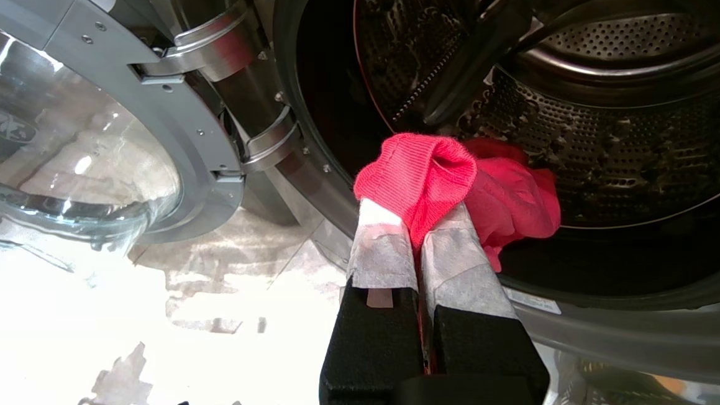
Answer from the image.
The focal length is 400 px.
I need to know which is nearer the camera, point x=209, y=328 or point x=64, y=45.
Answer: point x=64, y=45
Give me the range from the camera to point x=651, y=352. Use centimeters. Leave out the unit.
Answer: 40.9
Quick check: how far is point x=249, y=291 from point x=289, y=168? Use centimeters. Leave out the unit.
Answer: 52.4
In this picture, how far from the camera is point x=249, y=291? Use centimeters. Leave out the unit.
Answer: 96.2
